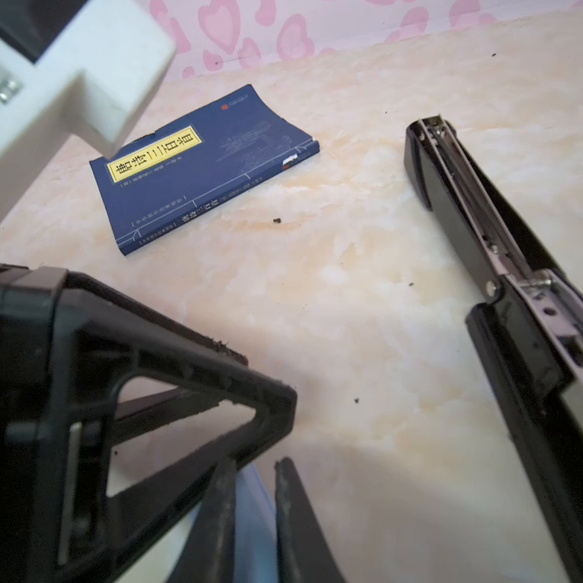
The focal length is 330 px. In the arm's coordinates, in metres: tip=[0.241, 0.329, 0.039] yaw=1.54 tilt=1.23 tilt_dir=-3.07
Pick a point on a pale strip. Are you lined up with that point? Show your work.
Pale strip: pixel (252, 504)
Where the gripper would land if lowered vertically: (280, 511)
Error right in the image ≈ -0.010 m
Error up in the image ≈ 0.002 m
Image right, in the arm's axes = (cos(yaw), sin(yaw)) = (cos(1.54), sin(1.54)) = (0.031, 1.000)
Image up, in the arm's axes = (-sin(yaw), cos(yaw)) = (-1.000, 0.031)
Move = error right × image right + error up × image up = -0.010 × (0.031, 1.000) + 0.002 × (-1.000, 0.031) = (-0.002, -0.010) m
Goal = tip + move = (0.241, 0.329) + (-0.002, -0.010) = (0.239, 0.319) m
Distance to move = √((-0.002)² + (-0.010)²) = 0.010 m
Lined up (within 0.02 m)? 0.010 < 0.02, so yes
